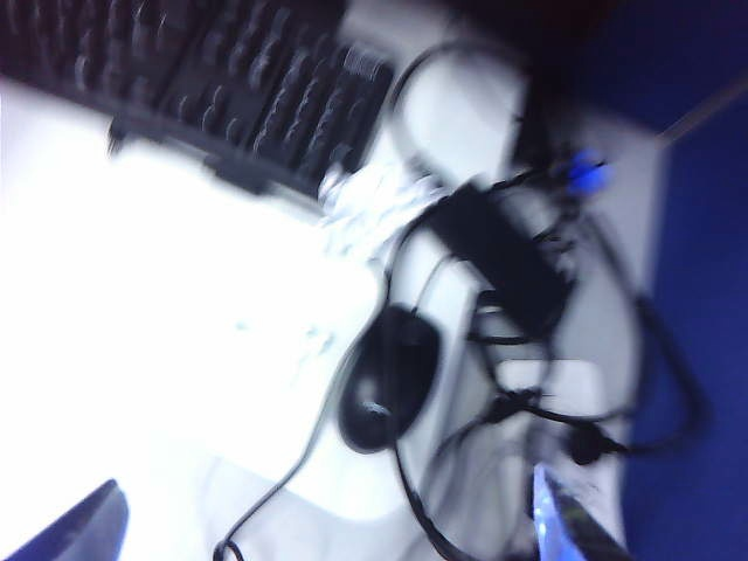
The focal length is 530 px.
Distance the end effector must still advance to draw even with the power adapter at (x=501, y=250) (cm)? Number only.
32.4
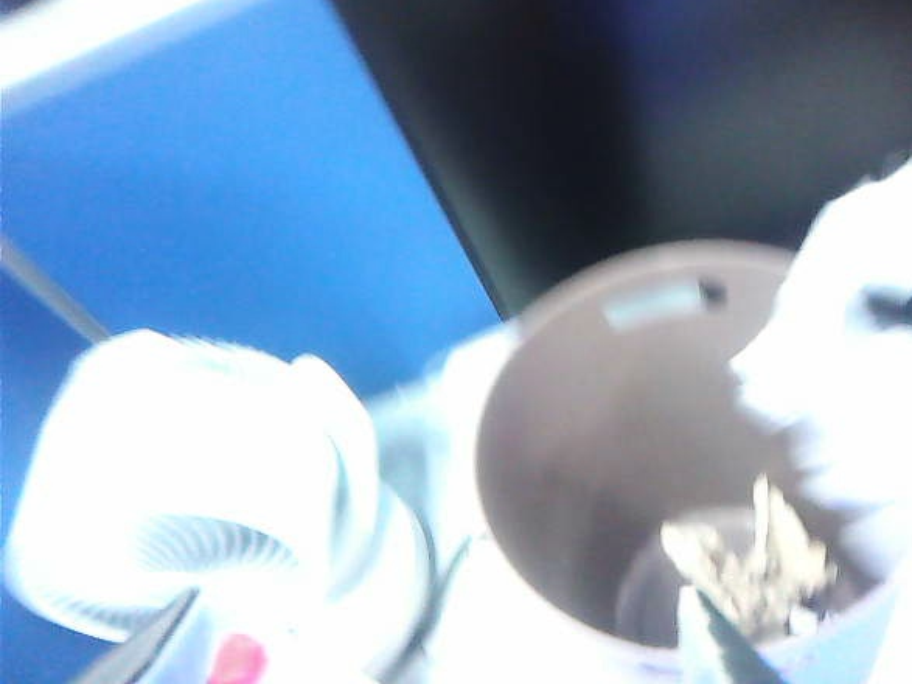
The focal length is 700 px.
Distance the end effector must still advance to draw even with the bin at (x=606, y=406) (cm)? Number only.
28.8
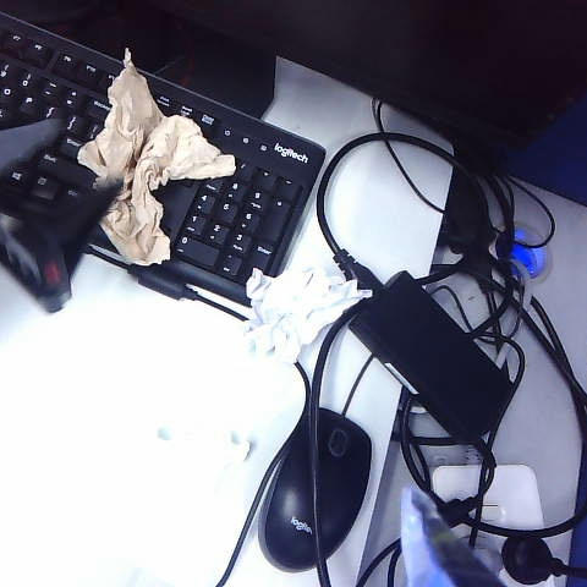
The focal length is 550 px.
Distance the end effector must still advance to draw even with the white paper ball at (x=297, y=307) (cm)? Number only.
28.1
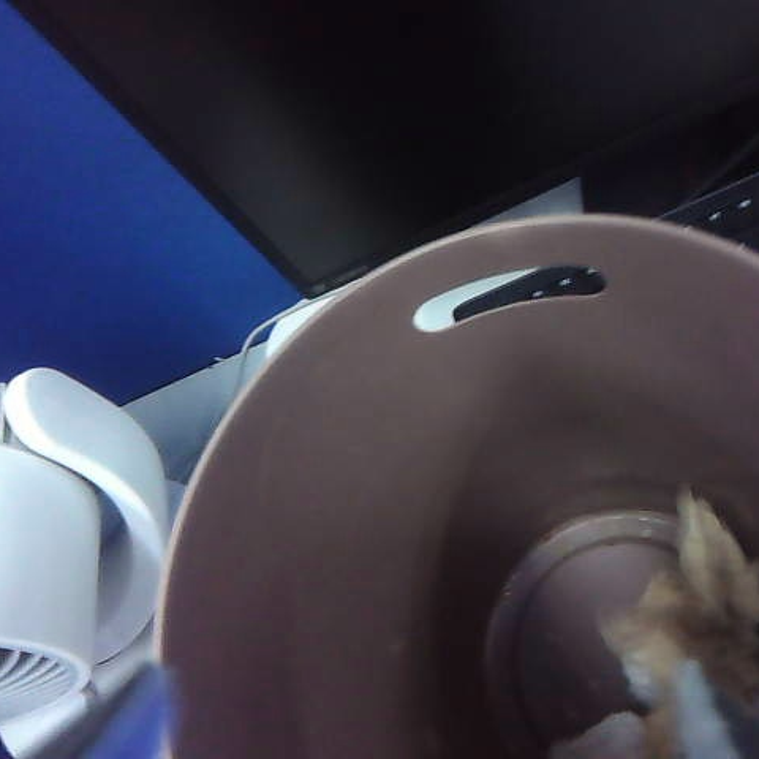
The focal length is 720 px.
Distance the end effector must still advance to draw even with the white fan at (x=30, y=587) (cm)? Number only.
18.7
